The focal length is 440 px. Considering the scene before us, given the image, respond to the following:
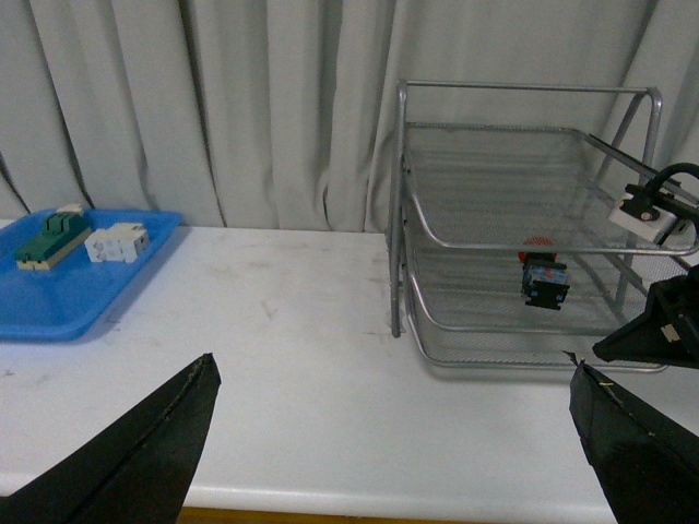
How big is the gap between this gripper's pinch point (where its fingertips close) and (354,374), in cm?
36.3

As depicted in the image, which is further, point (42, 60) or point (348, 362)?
point (42, 60)

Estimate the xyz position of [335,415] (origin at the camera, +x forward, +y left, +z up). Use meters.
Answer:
(0.410, 0.013, -0.138)

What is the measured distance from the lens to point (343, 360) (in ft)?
1.557

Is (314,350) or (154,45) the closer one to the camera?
(314,350)

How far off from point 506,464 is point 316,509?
6.40 inches

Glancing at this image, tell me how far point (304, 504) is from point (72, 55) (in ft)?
2.119

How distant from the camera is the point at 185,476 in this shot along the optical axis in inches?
3.41

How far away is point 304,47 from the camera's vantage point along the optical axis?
1.875ft

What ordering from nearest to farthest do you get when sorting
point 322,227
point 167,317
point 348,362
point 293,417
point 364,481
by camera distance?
point 364,481 → point 293,417 → point 348,362 → point 167,317 → point 322,227

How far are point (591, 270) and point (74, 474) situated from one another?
68.6cm

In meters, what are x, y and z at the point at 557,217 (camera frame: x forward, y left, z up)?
(0.695, -0.333, 0.081)

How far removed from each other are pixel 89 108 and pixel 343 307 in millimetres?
478

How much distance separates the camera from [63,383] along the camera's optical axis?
0.439 meters

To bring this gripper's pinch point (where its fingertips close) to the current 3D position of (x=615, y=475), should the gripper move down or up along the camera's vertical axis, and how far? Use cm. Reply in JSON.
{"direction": "down", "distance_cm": 1.9}

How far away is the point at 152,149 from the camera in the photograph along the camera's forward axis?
66.7cm

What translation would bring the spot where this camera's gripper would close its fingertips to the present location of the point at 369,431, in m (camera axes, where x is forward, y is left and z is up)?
(0.293, -0.009, -0.127)

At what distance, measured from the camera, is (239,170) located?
686 millimetres

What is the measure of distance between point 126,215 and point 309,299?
1.261ft

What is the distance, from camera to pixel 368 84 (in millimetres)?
597

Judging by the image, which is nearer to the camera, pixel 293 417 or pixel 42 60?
pixel 293 417

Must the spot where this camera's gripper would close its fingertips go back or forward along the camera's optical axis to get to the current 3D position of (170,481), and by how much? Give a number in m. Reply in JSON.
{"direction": "back", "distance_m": 0.021}

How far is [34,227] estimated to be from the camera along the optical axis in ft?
2.351

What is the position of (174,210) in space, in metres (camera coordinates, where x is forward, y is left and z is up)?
(0.734, 0.296, 0.099)

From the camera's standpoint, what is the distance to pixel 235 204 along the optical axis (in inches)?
28.44

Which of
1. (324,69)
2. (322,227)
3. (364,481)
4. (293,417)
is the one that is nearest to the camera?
(364,481)

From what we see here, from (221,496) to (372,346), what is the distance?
0.722 feet
